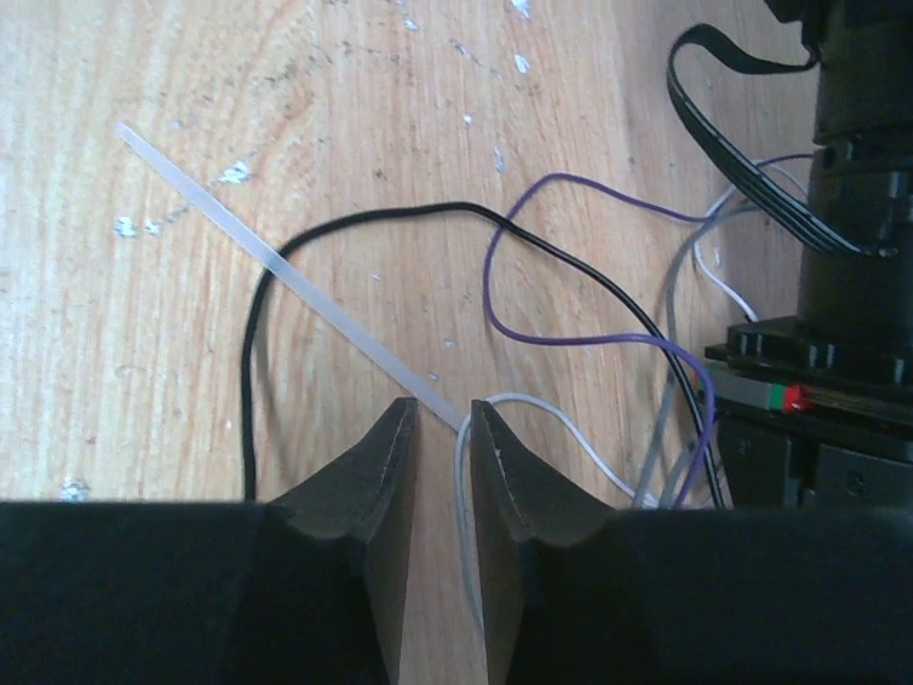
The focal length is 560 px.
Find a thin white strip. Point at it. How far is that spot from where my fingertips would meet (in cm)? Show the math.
Where the fingertips would meet: pixel (438, 414), depth ≈ 14.9 cm
Thin white strip: pixel (217, 213), depth ≈ 13.9 cm
Forward = object depth - fingertip depth = 13.9 - 14.9 = -1.0 cm
Right of the fingertips ≈ -5.5 cm
Down from the fingertips ≈ -5.1 cm
Straight-line distance = sqrt(forward^2 + right^2 + down^2) = sqrt((-1.0)^2 + (-5.5)^2 + (-5.1)^2) = 7.6 cm
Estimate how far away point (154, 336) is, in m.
0.13
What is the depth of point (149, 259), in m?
0.13
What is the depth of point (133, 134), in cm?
13.2
